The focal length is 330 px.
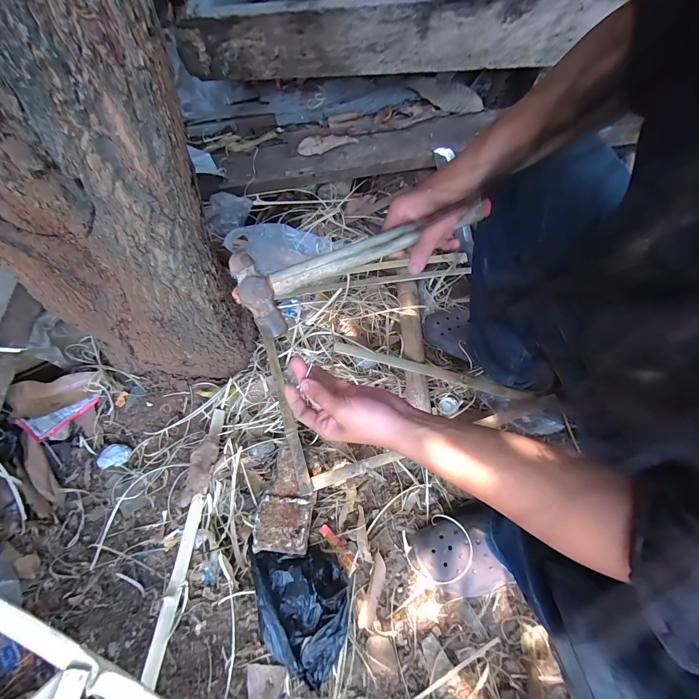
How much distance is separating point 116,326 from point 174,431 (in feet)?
0.824

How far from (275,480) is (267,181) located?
2.284ft

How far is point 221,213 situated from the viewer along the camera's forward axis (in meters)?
0.790

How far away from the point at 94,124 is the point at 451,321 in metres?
0.645

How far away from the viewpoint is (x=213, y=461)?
62.0 centimetres

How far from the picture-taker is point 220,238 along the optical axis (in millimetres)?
832

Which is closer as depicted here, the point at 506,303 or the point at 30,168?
the point at 30,168

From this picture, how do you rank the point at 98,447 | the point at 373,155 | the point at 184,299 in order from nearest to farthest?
1. the point at 184,299
2. the point at 98,447
3. the point at 373,155

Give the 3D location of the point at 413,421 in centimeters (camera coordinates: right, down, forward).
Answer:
(6.3, 7.1, 32.8)

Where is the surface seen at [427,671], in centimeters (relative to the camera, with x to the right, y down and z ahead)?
(12.3, 50.8, 52.5)

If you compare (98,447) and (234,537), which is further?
(98,447)

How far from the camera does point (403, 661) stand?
53.6 centimetres

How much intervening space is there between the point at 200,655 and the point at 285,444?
35.8 centimetres

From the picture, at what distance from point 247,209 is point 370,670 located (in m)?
0.945

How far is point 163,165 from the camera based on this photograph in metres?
0.334

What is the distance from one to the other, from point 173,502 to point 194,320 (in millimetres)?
369

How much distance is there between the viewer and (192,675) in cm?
54.3

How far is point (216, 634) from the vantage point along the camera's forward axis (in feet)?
1.828

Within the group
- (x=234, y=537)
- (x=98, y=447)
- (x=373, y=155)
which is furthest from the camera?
(x=373, y=155)

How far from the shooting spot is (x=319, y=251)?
83.1cm

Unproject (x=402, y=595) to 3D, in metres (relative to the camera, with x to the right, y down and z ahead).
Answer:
(0.092, 0.424, 0.573)

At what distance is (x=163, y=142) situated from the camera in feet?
1.063

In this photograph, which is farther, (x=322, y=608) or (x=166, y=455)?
(x=166, y=455)
